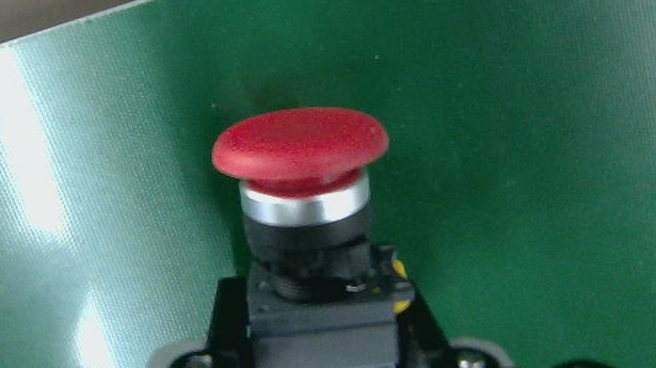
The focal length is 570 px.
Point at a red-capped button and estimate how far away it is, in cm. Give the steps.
Location: (299, 152)
Endpoints: (213, 156), (386, 147)
Apparent span = sqrt((386 - 213)^2 + (156 - 147)^2) = 173 px
Physical span ≈ 4.2 cm
Distance from the camera = focal length * physical span / apparent span = 570 * 4.2 / 173 = 13.8 cm
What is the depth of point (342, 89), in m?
0.148
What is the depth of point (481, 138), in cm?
15.2
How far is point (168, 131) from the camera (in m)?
0.148
